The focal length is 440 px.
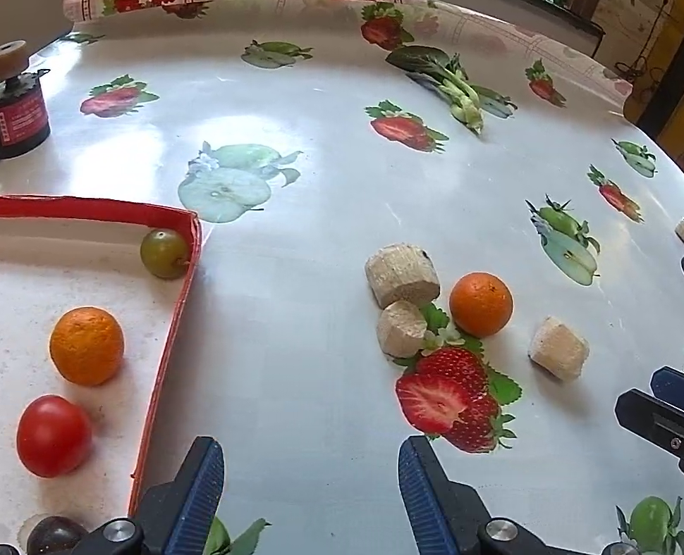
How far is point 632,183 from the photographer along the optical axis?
47.7cm

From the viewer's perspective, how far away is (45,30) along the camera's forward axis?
3.350ft

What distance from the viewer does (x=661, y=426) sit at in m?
0.145

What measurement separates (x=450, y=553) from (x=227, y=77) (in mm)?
436

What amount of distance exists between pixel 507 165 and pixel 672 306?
0.688 feet

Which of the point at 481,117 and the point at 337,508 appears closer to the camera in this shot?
the point at 337,508

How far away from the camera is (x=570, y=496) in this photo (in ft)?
0.611

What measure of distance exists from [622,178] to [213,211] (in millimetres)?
503

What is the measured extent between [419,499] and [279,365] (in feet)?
0.397

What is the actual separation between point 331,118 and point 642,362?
323 mm

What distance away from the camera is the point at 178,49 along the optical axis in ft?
1.429

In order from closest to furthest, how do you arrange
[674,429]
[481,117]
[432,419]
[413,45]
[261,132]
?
[674,429]
[432,419]
[261,132]
[481,117]
[413,45]

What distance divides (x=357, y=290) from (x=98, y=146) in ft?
0.755

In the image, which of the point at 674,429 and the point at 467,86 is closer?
the point at 674,429

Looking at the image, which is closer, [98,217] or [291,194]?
[98,217]

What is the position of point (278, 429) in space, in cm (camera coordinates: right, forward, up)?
(-2.8, 18.1, -6.7)

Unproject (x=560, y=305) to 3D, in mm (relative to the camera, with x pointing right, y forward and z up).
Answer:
(154, 278, -15)

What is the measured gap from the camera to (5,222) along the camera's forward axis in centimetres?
20.9

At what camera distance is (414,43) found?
54.2cm

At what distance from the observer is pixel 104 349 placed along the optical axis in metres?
0.161

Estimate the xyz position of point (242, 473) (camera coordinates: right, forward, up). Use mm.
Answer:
(-41, 164, -81)

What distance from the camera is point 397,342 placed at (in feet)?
0.693

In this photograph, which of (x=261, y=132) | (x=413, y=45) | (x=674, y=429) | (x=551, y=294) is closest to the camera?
(x=674, y=429)
